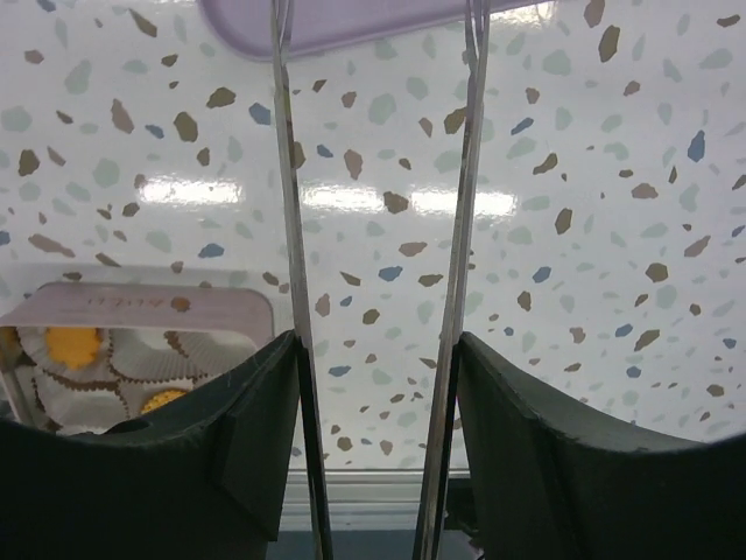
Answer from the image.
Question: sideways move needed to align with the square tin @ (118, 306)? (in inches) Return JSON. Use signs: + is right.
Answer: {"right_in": -7.3}

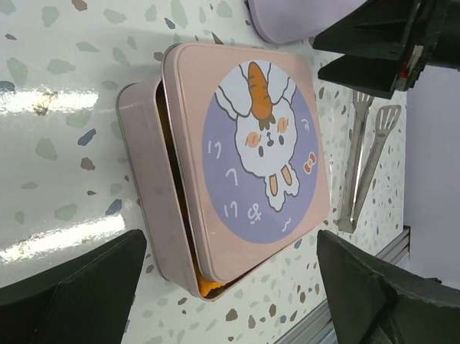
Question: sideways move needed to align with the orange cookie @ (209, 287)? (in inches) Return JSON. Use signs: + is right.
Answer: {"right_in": -0.8}

